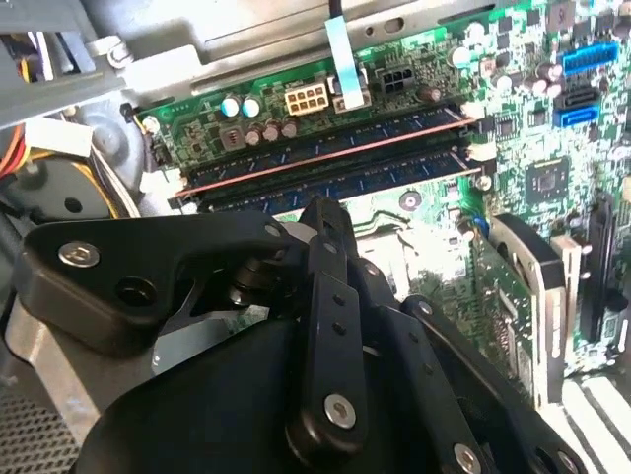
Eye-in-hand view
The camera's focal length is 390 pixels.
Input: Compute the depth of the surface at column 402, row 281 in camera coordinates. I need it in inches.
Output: 9.2 inches.
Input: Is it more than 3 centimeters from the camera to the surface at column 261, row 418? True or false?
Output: True.
